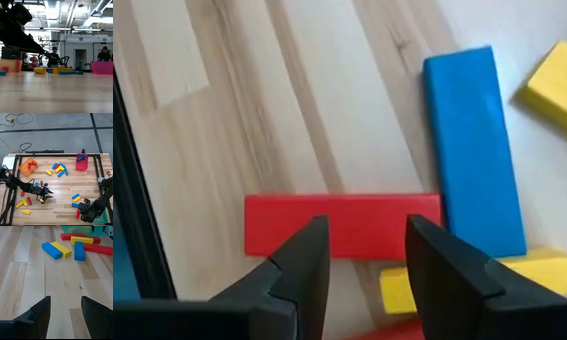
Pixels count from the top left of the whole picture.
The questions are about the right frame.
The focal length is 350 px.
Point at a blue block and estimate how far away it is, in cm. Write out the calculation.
Pixel: (475, 147)
Edges: (436, 161), (510, 149)
Size in pixels = √((510 - 436)² + (161 - 149)²) = 75 px
Physical size ≈ 3.0 cm
Depth = focal length × physical size / size in pixels = 350 × 3.0 / 75 = 14.0 cm
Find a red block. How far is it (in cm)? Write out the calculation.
Pixel: (343, 226)
Edges: (343, 195), (343, 258)
Size in pixels = 258 - 195 = 63 px
Physical size ≈ 2.8 cm
Depth = focal length × physical size / size in pixels = 350 × 2.8 / 63 = 15.6 cm
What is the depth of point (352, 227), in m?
0.154
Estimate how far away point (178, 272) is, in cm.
18.6
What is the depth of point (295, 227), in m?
0.160
